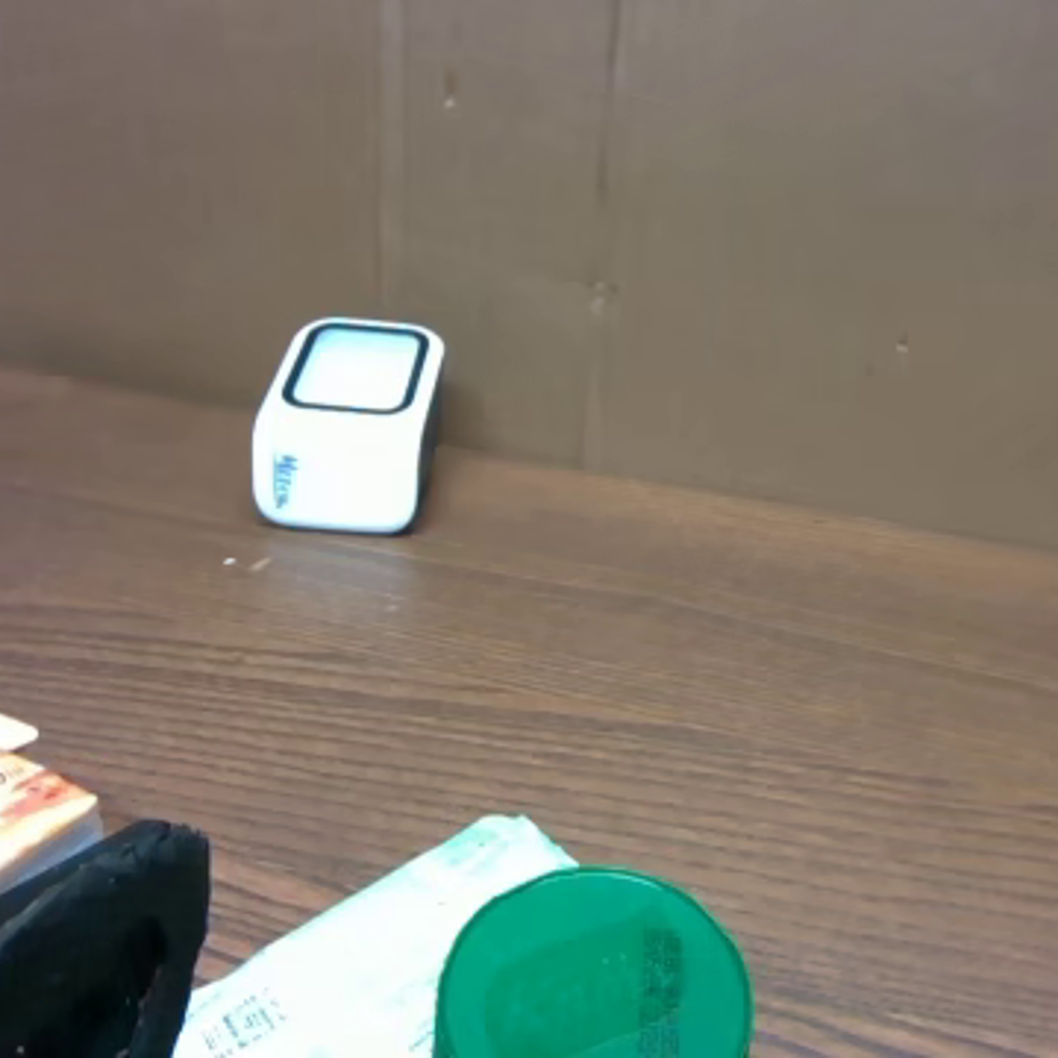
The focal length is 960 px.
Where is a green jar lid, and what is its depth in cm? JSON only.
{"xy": [592, 968], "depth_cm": 20.1}
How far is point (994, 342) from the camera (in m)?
0.575
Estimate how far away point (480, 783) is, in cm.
36.7
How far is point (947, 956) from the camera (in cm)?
31.7
